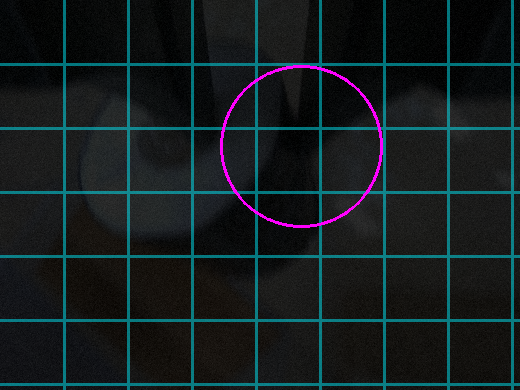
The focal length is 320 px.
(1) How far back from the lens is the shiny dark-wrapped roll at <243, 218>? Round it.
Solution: around 13 cm
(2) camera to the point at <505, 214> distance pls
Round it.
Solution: around 32 cm
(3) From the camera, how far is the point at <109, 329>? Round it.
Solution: around 43 cm
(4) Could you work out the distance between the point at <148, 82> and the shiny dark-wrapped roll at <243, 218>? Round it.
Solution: around 7 cm
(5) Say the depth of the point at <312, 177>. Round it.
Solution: around 17 cm
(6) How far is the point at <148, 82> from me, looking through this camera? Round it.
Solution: around 6 cm
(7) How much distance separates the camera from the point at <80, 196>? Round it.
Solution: around 39 cm
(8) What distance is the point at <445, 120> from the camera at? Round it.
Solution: around 31 cm
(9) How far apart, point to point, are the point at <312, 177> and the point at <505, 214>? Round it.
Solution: around 26 cm
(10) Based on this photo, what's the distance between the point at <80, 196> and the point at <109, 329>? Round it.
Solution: around 18 cm
